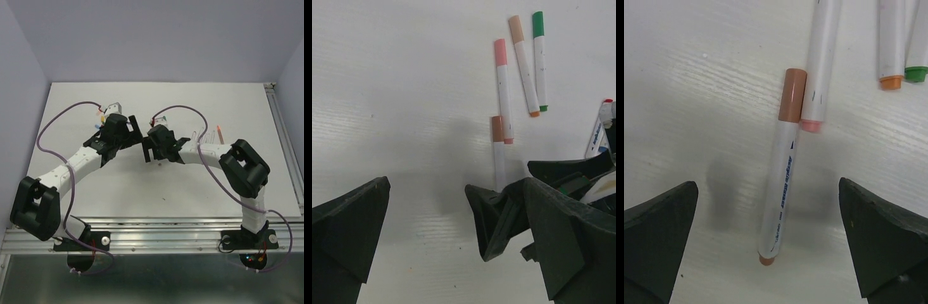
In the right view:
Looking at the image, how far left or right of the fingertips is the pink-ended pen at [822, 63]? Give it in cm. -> Right 3.2 cm
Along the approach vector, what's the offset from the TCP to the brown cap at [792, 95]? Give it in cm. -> 3.7 cm
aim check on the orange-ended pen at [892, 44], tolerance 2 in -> No
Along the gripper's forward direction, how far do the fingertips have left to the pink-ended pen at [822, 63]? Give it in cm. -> 4.8 cm
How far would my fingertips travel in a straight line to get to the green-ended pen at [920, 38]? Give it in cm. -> 11.8 cm
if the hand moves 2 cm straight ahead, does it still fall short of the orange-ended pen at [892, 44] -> Yes
